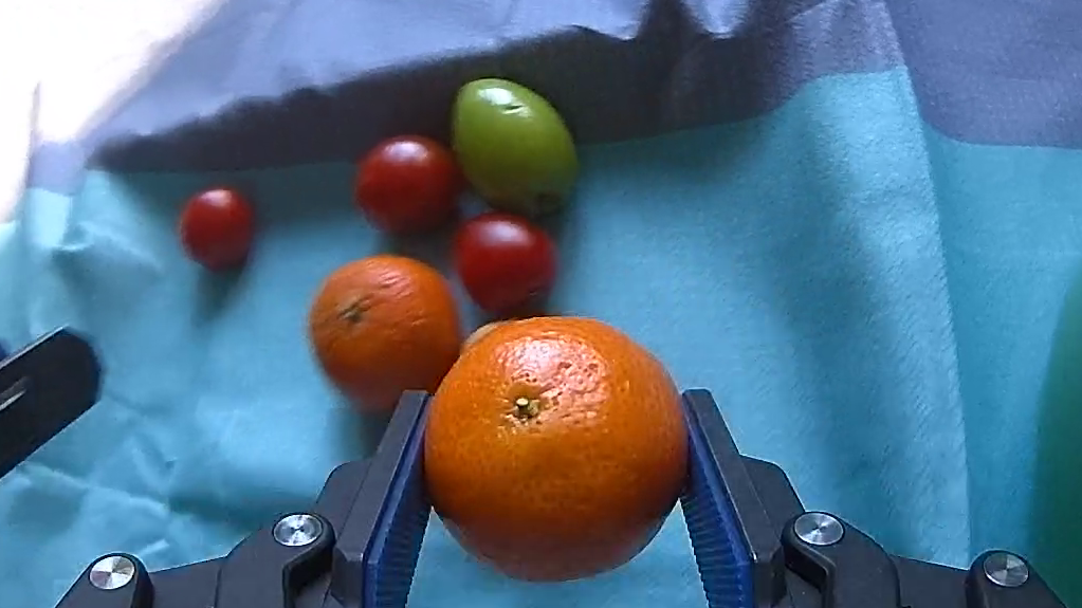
> The green fruit located at (511, 141) width?
Probably around 1.5in.
> Estimate the distance that separates the green fruit located at (511, 141) and the small orange located at (558, 456).
Somewhere around 4.4in.
> Which object lies further away from the lens, the green fruit located at (511, 141) or the small orange located at (558, 456)?
I think the green fruit.
